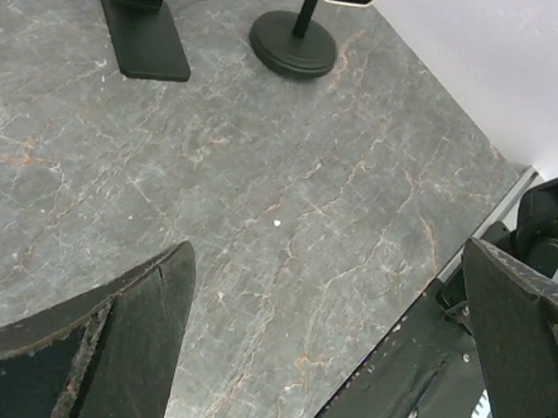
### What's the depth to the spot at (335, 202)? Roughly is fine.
0.54 m.

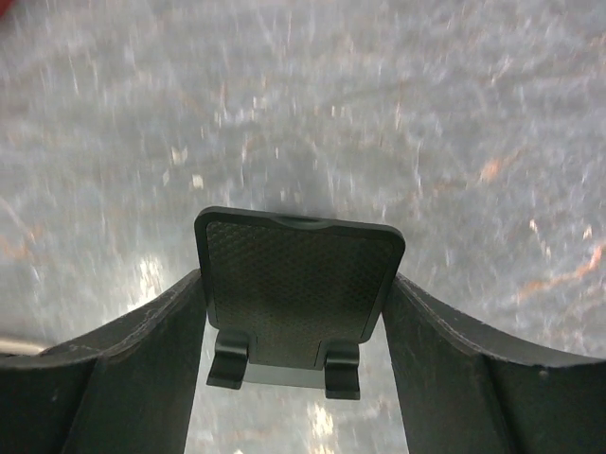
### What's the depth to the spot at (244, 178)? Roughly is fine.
0.28 m.

